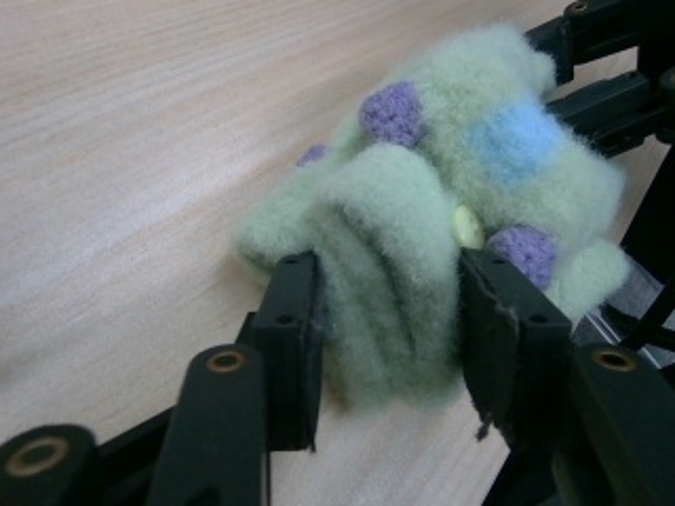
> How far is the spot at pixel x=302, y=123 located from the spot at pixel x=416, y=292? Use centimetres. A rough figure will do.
8 centimeters.
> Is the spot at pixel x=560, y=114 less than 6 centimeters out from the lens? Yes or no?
No.
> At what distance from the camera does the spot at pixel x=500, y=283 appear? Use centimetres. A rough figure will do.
8 centimeters.
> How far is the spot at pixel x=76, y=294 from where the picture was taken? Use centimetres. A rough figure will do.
10 centimeters.
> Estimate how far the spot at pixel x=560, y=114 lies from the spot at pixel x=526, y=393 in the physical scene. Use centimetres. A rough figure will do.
10 centimeters.
